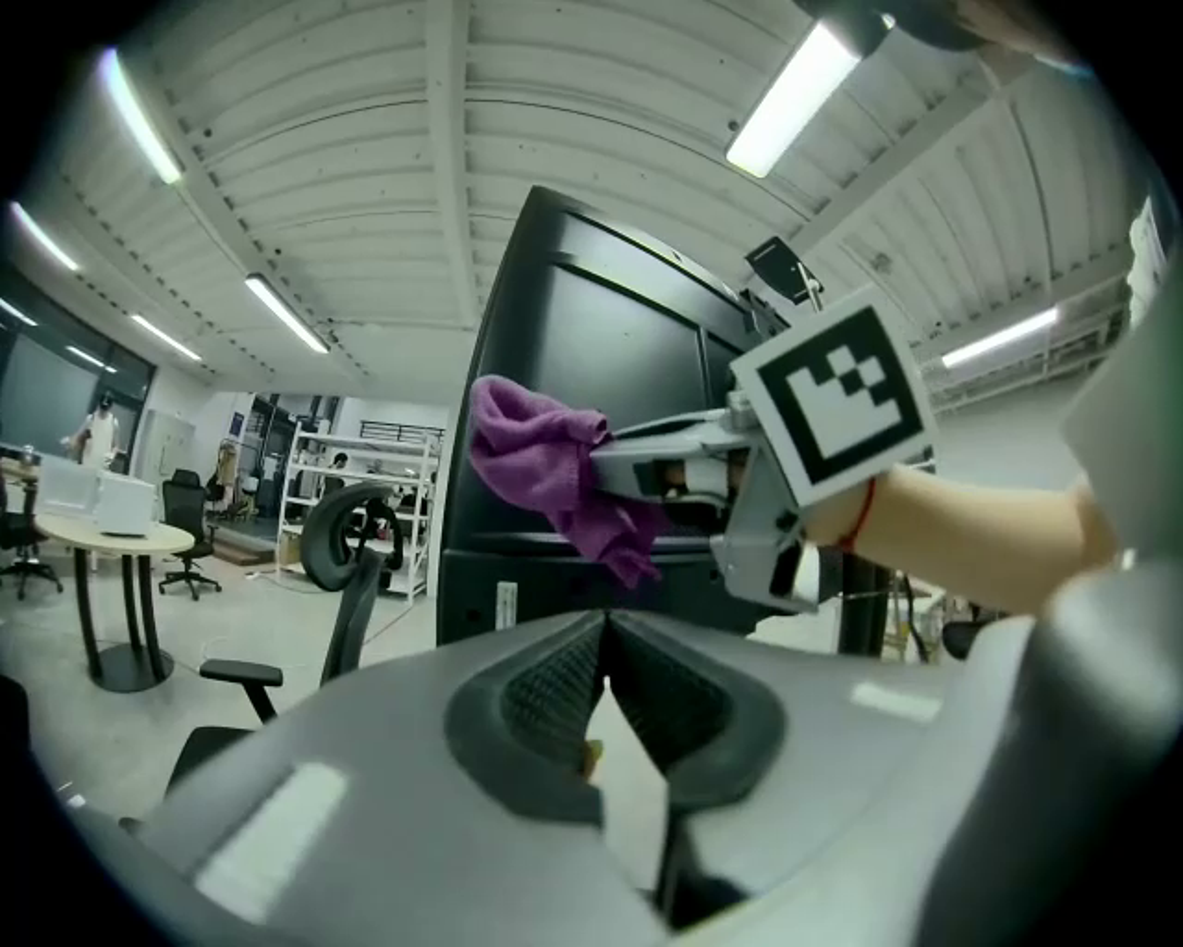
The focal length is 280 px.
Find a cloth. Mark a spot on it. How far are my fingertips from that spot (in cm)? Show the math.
Where the fingertips would meet: at (617, 599), depth ≈ 11.0 cm
Cloth: at (548, 463), depth ≈ 17.5 cm
Ahead = object depth - fingertip depth = 17.5 - 11.0 = 6.5 cm
Right of the fingertips ≈ -4.0 cm
Down from the fingertips ≈ -5.8 cm
Total distance = √(ahead² + right² + down²) = √(6.5² + (-4.0)² + (-5.8)²) = 9.6 cm
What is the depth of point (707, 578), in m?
0.277
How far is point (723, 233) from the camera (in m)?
1.376
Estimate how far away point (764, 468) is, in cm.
11.9
